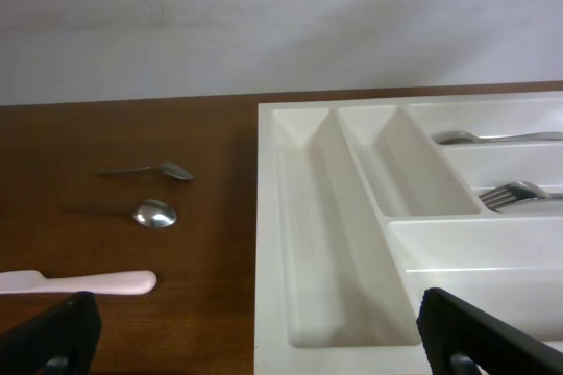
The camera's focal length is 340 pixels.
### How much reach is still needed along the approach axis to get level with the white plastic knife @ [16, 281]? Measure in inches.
5.7 in

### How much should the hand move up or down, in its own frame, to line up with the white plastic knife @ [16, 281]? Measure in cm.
12.1 cm down

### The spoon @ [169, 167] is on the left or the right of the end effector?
Left

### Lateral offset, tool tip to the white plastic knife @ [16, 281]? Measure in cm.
20.4 cm left

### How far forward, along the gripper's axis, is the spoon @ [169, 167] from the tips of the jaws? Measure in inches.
11.3 in

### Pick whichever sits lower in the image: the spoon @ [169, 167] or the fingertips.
The fingertips

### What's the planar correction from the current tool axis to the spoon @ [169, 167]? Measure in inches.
4.2 in left; 3.0 in down

